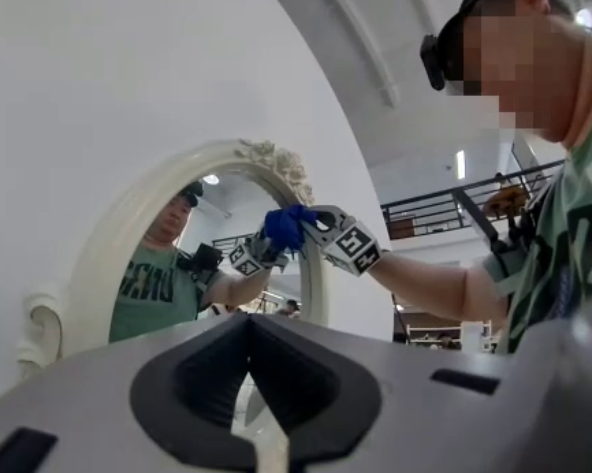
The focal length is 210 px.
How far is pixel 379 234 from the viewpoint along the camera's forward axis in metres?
1.602

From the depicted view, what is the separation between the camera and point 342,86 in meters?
4.007

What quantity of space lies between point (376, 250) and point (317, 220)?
16.1cm

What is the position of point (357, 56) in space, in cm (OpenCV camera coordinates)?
(151.1, -369.5, 347.8)

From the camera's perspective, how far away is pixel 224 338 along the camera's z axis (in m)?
0.086

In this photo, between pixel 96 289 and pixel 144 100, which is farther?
pixel 144 100

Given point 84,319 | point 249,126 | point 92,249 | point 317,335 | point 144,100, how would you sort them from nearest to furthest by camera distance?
point 317,335, point 84,319, point 92,249, point 144,100, point 249,126

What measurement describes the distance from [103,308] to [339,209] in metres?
0.459

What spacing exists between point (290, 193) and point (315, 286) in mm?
259

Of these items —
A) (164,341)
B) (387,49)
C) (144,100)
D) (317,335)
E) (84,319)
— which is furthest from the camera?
(387,49)

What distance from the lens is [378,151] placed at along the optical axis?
4991 millimetres

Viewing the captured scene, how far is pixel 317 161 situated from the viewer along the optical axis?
30.66 inches

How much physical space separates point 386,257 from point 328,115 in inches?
37.80

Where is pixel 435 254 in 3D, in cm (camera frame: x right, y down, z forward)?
(257.4, 37.9, 365.1)

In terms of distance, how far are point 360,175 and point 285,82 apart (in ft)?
2.880

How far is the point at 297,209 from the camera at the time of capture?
483 mm

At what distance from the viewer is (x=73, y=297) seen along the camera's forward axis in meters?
0.133

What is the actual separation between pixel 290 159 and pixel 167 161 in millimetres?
293

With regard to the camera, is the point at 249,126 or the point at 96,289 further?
the point at 249,126

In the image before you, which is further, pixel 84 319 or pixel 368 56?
pixel 368 56

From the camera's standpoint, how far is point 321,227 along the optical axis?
507 mm

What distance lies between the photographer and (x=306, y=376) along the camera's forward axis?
0.075 m

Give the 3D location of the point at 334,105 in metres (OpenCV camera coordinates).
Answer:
(0.299, -0.884, 1.279)
